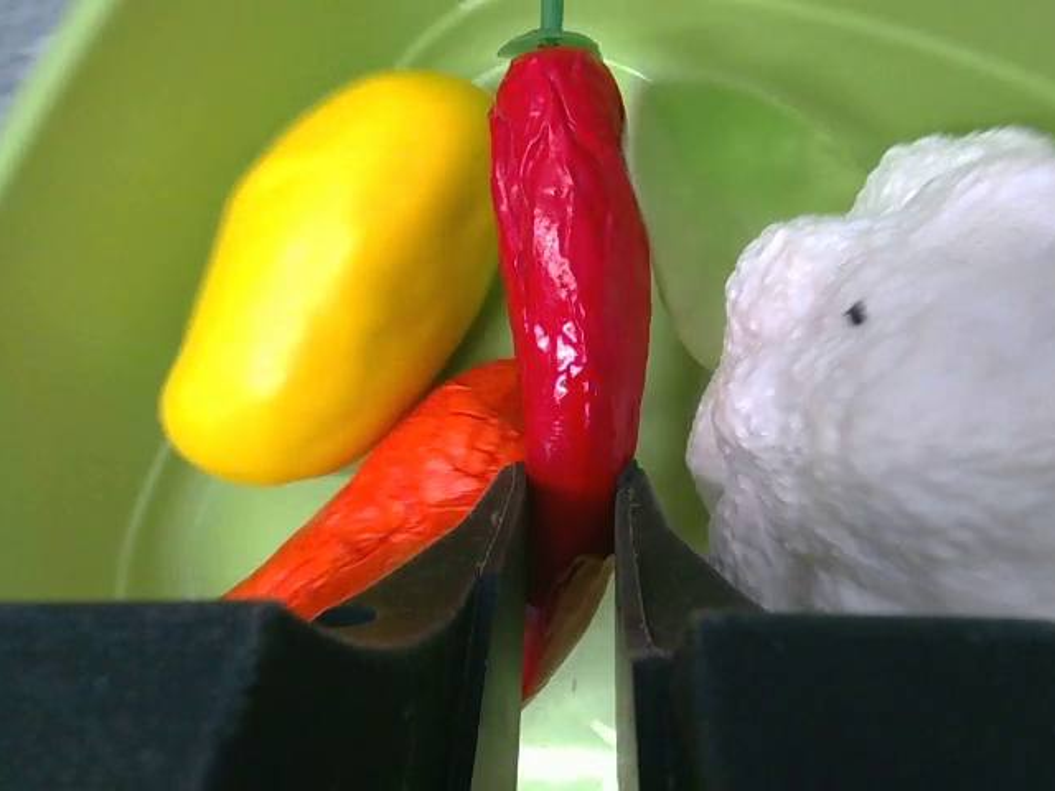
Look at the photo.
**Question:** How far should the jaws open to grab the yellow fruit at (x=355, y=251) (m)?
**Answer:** 0.064 metres

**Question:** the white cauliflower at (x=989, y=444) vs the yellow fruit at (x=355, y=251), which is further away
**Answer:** the yellow fruit

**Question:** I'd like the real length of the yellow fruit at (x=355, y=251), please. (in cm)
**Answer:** 10.6 centimetres

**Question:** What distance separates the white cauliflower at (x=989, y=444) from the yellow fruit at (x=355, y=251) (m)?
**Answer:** 0.133 metres

